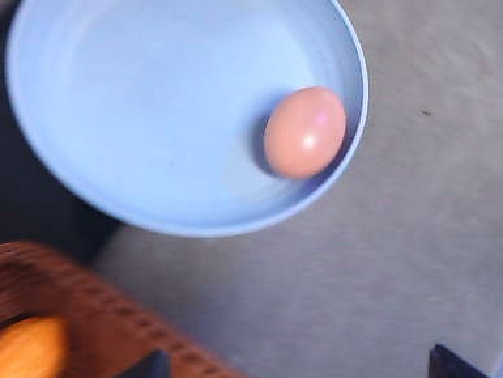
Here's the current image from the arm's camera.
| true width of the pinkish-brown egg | 4 cm. |
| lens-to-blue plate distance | 36 cm. |
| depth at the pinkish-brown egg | 33 cm. |
